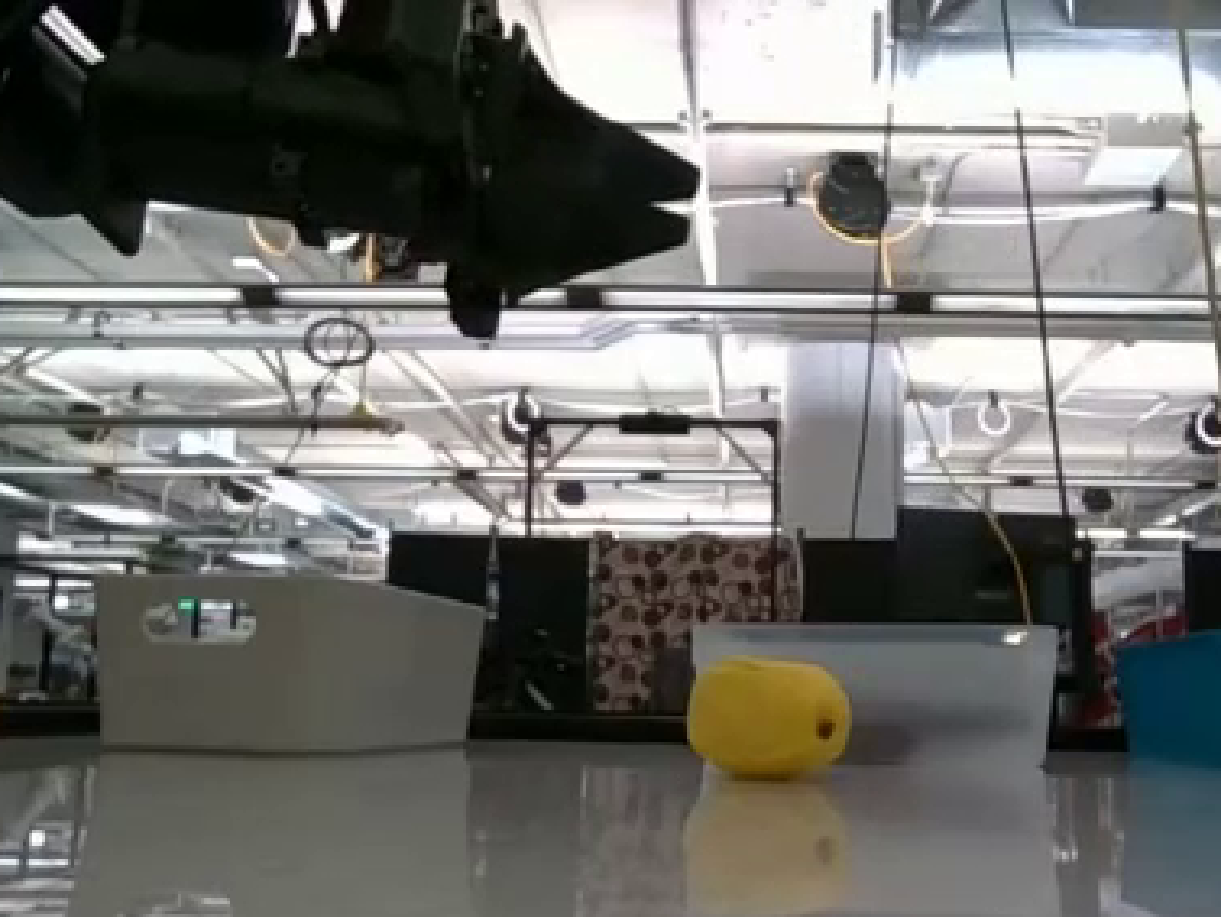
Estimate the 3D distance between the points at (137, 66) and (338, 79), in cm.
6.5
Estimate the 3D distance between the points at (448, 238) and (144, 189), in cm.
11.5
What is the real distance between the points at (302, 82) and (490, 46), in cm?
6.9
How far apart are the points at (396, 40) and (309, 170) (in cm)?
8.5
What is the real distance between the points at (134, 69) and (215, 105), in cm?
2.9
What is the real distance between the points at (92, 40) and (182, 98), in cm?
6.6
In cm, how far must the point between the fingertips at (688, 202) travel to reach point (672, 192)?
2.1
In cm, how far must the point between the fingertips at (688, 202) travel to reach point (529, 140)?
6.6
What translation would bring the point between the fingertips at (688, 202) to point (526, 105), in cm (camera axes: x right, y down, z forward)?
-5.5, -2.0, -3.9
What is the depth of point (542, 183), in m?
0.359
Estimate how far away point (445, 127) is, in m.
0.321
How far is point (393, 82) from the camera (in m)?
0.304
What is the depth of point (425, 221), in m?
0.382
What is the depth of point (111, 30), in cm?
38.1
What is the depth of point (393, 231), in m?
0.391
